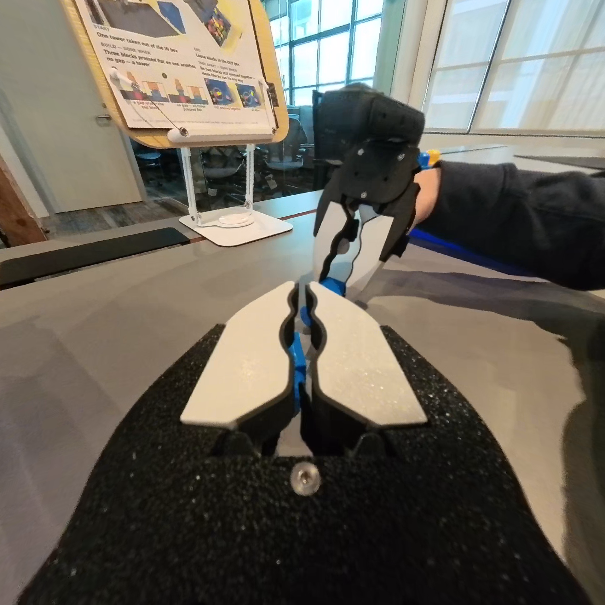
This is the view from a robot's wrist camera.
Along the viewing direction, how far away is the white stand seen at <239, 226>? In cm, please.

51.4 centimeters.

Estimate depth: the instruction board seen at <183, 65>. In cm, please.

37.8 centimeters.

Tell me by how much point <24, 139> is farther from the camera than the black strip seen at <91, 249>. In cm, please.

202.1 centimeters.

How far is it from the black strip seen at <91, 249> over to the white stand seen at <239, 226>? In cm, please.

25.1 centimeters.

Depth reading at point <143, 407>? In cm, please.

6.7 centimeters.

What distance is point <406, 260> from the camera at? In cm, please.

40.5 centimeters.

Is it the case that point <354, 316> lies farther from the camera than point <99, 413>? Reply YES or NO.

NO.

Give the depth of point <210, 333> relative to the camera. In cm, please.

9.1 centimeters.

